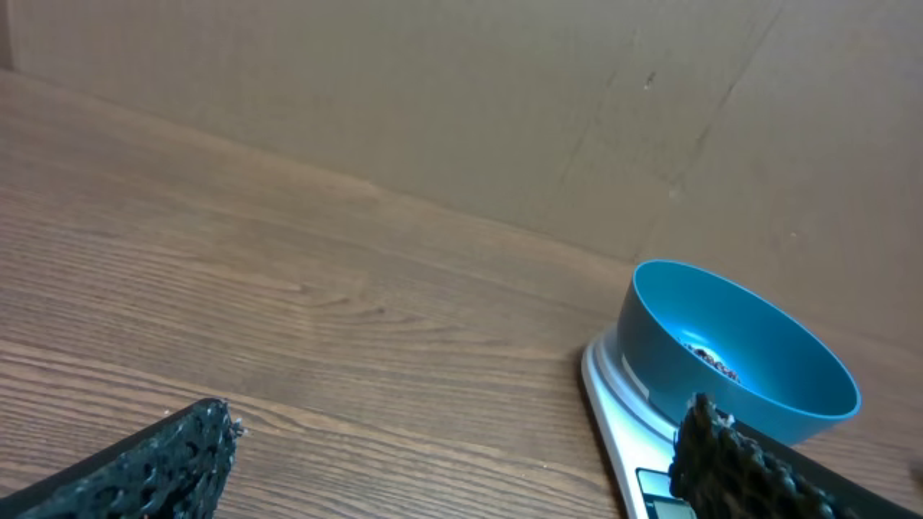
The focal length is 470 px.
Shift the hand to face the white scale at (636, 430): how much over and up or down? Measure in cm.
Roughly 12.4 centimeters right and 18.3 centimeters down.
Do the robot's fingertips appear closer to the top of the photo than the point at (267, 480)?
Yes.
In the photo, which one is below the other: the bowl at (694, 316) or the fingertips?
In the photo, the fingertips are below the bowl at (694, 316).
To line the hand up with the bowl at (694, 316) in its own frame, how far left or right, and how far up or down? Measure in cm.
It's 21.1 centimeters right and 16.0 centimeters down in the gripper's frame.
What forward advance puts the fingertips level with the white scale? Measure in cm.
17.5 centimeters more.
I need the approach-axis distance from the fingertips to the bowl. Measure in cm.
Around 28.9 centimeters to go.
